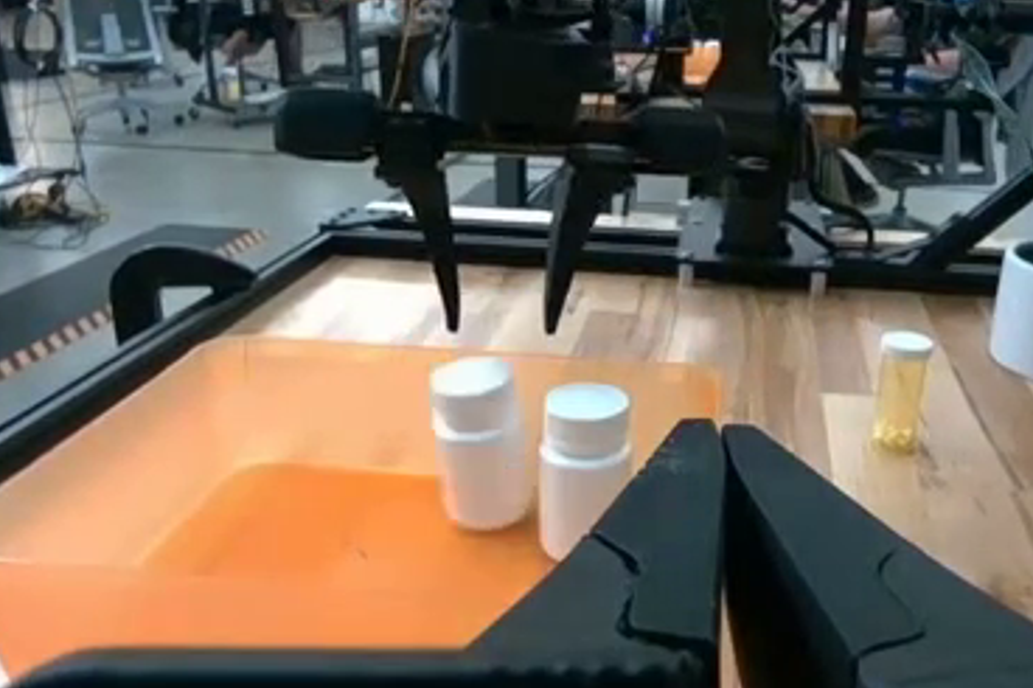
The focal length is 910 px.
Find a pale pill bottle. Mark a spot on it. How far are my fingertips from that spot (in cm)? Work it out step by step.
Where the fingertips would meet: pixel (728, 473), depth ≈ 11.0 cm
Pale pill bottle: pixel (908, 349), depth ≈ 48.9 cm
Ahead = object depth − fingertip depth = 48.9 − 11.0 = 37.9 cm
Right of the fingertips ≈ 13.2 cm
Down from the fingertips ≈ 0.0 cm
Total distance = √(ahead² + right² + down²) = √(37.9² + 13.2² + 0.0²) = 40.1 cm
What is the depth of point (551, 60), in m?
0.351
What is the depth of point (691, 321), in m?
0.672
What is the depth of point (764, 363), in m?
0.609
